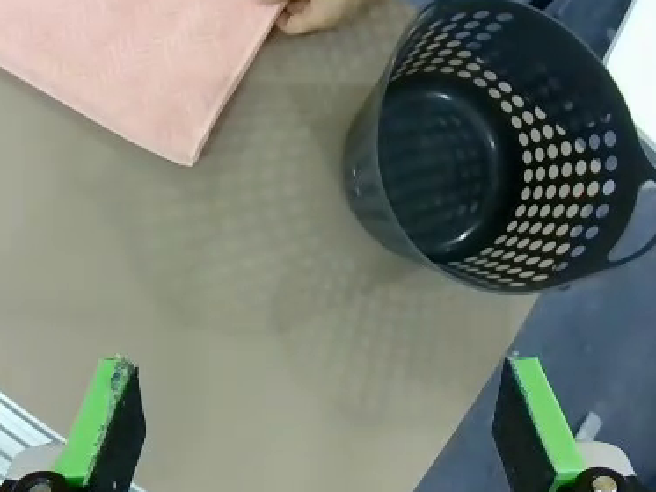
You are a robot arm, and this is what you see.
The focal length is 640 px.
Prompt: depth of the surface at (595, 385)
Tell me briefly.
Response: The surface at (595, 385) appears at a camera distance of 1762 mm.

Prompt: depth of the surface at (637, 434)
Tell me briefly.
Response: The surface at (637, 434) appears at a camera distance of 1804 mm.

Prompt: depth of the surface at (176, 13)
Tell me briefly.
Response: The surface at (176, 13) appears at a camera distance of 591 mm.

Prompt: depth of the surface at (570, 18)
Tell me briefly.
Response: The surface at (570, 18) appears at a camera distance of 1257 mm.

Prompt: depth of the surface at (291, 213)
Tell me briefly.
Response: The surface at (291, 213) appears at a camera distance of 651 mm.

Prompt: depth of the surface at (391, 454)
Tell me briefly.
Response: The surface at (391, 454) appears at a camera distance of 678 mm.

